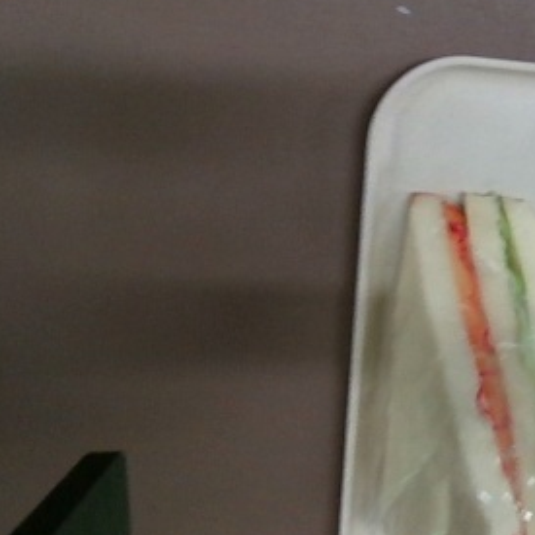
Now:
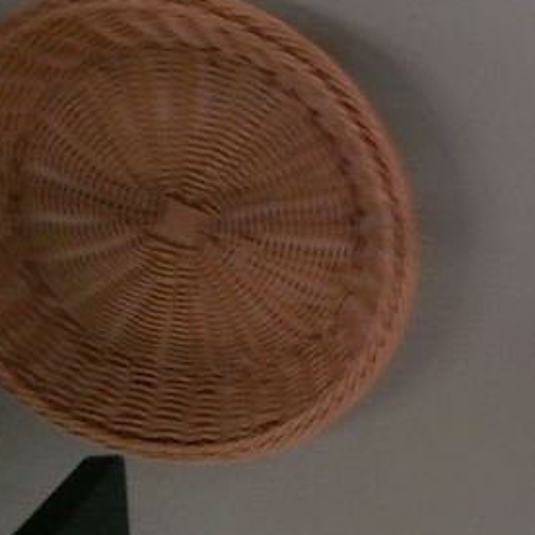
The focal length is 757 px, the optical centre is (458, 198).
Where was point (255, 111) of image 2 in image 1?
out of view
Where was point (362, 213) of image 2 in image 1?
out of view
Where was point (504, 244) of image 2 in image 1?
out of view
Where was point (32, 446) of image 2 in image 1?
out of view
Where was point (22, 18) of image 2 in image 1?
out of view
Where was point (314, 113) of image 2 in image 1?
out of view
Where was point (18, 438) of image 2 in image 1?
out of view
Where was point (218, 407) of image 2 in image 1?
out of view
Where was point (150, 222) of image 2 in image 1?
out of view
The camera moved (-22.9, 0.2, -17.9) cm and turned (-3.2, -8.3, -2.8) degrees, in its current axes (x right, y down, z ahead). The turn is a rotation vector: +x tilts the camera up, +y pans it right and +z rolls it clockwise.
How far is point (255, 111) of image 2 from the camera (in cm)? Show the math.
Match in image 1: out of view, so can't triangulate
Estimated depth ≈ 44.9 cm
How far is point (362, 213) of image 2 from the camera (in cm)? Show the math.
Match in image 1: out of view, so can't triangulate
Estimated depth ≈ 46.0 cm
